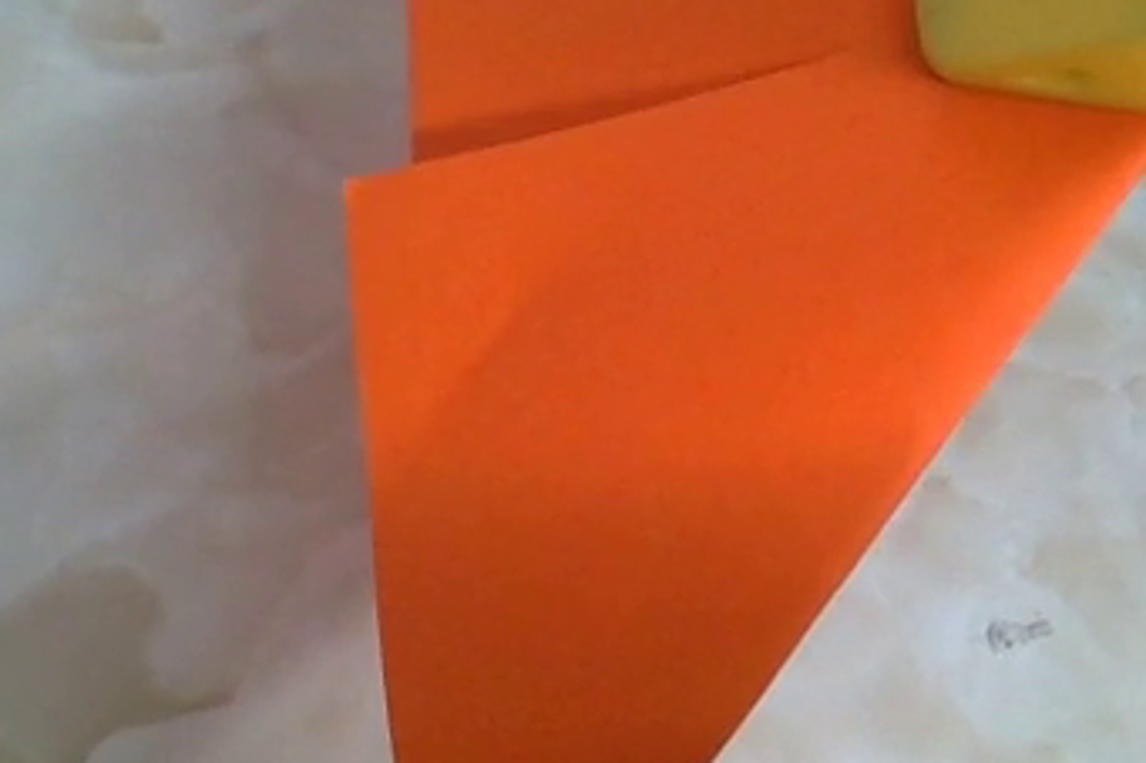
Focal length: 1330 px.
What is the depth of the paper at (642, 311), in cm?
12.8
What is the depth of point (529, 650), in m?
0.12
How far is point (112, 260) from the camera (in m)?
0.21
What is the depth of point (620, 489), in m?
0.12
